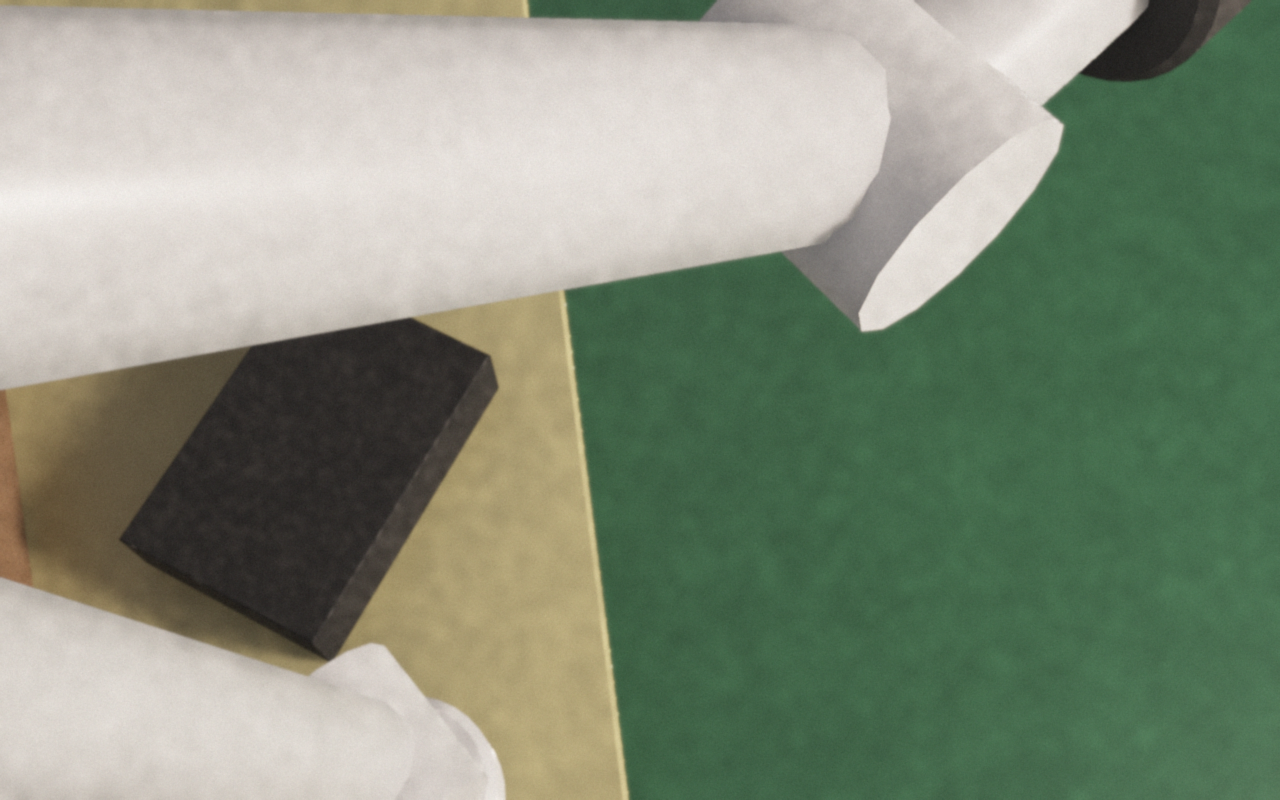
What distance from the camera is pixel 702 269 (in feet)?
4.43

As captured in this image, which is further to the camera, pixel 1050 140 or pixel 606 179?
pixel 1050 140

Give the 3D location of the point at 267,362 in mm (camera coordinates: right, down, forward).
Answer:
(-158, -16, 603)

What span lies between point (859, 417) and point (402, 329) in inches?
29.34

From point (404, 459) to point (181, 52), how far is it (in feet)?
1.43

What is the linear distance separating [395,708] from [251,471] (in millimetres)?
160

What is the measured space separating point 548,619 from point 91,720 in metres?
0.35

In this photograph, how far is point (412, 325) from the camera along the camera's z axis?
0.61 m

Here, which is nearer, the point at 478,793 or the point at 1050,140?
the point at 1050,140

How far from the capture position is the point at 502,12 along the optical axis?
0.72 meters

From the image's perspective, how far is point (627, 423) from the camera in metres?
1.29

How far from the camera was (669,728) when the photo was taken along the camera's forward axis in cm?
118.4

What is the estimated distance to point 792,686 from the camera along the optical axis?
47.07 inches

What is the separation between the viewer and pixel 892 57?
10.28 inches

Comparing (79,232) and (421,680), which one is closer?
(79,232)

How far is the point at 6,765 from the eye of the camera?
0.774ft

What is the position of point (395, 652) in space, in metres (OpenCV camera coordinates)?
(-0.102, 0.105, 0.592)
